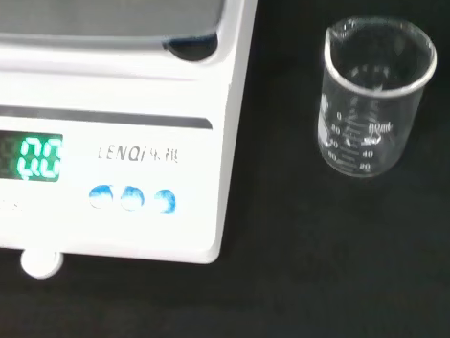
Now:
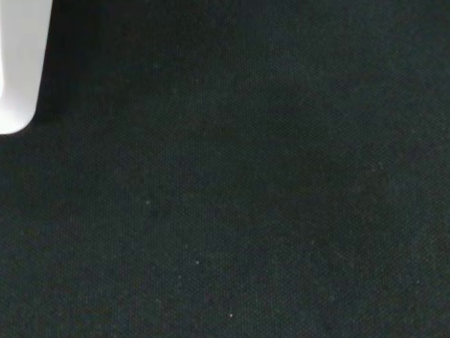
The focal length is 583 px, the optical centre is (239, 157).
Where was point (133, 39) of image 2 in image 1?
[262, 216]
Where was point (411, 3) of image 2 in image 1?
[409, 205]
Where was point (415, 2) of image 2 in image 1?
[411, 204]
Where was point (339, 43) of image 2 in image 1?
[371, 223]
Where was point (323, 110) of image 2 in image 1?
[363, 258]
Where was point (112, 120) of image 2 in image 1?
[251, 257]
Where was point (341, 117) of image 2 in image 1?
[373, 262]
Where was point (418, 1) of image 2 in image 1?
[413, 204]
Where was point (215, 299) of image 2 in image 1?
out of view
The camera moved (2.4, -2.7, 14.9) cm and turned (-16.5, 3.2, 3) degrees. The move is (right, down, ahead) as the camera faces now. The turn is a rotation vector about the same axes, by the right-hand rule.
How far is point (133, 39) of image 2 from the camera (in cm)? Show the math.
Same point in image 1: (262, 216)
Lens distortion: small
Without the rotation = (262, 216) rotated by (16.5, -3.2, -3) degrees = (228, 46)
Shift in x = 228 - 133 = 95 px
Pixels from centre = 228 - 239 = -11 px
Depth = (focal length * move right - pixels from centre * move ahead) / shift = (583 * 2.4 - (-11) * 14.9) / 95 = (1399.2 - (-163.9)) / 95 = 1563.1 / 95 = 16.5 cm
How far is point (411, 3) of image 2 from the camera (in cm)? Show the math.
Same point in image 1: (409, 205)
Lens distortion: small
Without the rotation = (409, 205) rotated by (16.5, -3.2, -3) degrees = (375, 28)
Shift in x = 375 - 411 = -36 px
Pixels from centre = 375 - 239 = 136 px
Depth = (focal length * move right - pixels from centre * move ahead) / shift = (583 * 2.4 - 136 * 14.9) / (-36) = (1399.2 - 2026.4) / (-36) = -627.2 / (-36) = 17.4 cm
